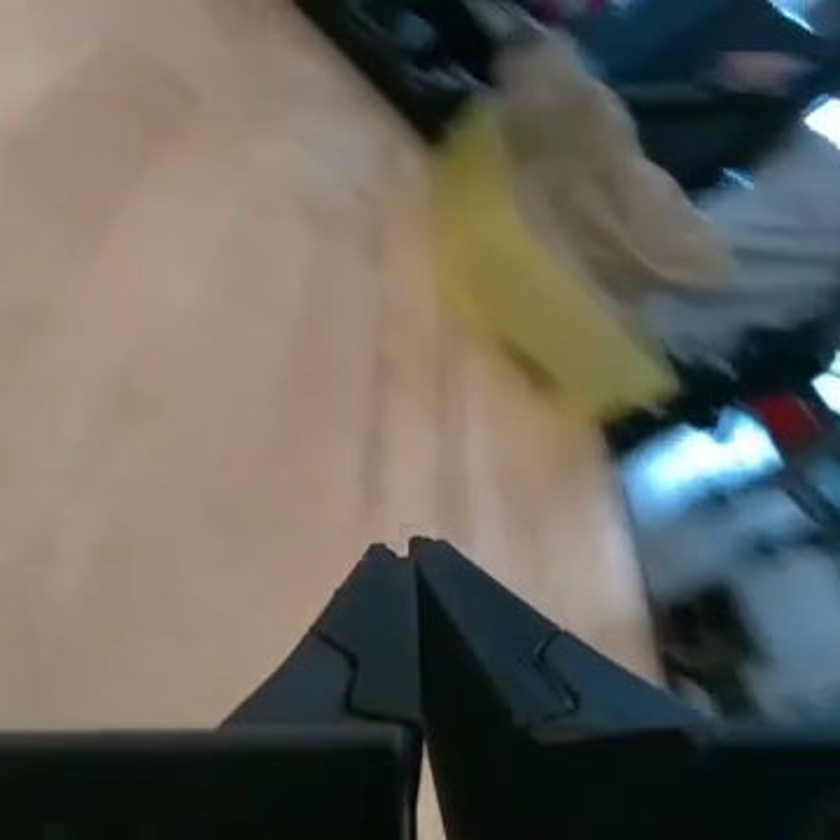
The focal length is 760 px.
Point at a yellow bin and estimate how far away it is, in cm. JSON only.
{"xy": [535, 290], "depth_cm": 48.8}
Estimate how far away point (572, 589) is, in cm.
40.5
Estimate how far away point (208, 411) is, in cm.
27.1
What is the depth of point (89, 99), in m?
0.32
